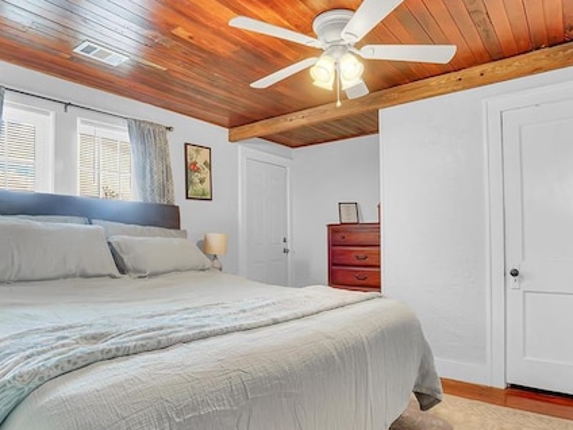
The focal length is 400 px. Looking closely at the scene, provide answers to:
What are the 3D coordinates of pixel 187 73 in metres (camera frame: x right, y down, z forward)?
(-0.77, -1.09, 3.15)

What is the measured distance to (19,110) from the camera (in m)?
3.03

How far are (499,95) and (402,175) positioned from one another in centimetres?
91

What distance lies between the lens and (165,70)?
3.10 m

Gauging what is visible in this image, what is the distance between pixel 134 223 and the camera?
340cm

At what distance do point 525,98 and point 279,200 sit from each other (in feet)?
10.2

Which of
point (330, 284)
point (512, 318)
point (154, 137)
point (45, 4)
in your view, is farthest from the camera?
point (330, 284)

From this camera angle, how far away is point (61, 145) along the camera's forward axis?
3.20 metres

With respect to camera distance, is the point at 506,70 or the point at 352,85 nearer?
the point at 352,85

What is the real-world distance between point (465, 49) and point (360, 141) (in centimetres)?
233

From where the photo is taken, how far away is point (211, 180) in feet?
14.4

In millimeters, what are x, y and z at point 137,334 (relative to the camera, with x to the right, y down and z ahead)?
(-464, 373, 1204)

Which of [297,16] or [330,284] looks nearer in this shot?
[297,16]

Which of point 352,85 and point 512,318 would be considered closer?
point 352,85

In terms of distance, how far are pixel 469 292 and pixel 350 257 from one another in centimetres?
148

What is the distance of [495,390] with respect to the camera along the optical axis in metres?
2.85

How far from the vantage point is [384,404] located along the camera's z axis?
1742 millimetres

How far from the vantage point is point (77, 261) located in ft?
7.75

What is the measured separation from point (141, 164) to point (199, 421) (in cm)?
311

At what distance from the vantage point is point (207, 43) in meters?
2.68

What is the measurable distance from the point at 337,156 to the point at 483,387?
130 inches

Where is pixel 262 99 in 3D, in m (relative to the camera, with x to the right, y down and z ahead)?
(-0.22, -1.06, 3.75)

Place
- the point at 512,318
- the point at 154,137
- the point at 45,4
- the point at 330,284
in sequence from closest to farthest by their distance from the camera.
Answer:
the point at 45,4, the point at 512,318, the point at 154,137, the point at 330,284
